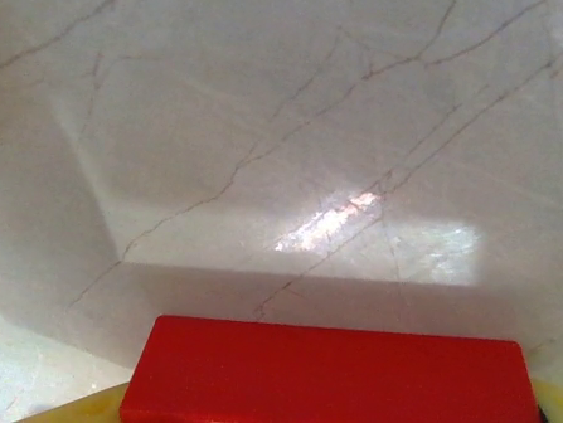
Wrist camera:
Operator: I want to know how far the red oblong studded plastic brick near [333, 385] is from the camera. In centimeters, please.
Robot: 7.6
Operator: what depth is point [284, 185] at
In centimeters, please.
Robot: 6.8
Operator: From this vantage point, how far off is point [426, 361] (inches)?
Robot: 3.1
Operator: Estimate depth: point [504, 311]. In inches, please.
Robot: 3.0
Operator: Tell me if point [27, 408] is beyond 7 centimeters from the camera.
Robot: Yes.
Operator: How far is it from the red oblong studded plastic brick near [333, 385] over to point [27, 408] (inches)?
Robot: 3.1
